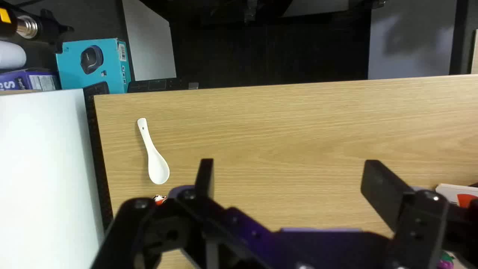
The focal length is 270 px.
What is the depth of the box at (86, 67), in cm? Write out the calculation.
True span ≈ 15.2 cm
Opposite edges: (58, 69), (128, 65)
Span in the image = √((128 - 58)² + (69 - 65)²) = 70 px
Distance = focal length × true span / span in the image = 270 × 15.2 / 70 = 58.6 cm
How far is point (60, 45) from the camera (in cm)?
58.7
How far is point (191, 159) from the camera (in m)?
0.58
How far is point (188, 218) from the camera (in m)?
0.11
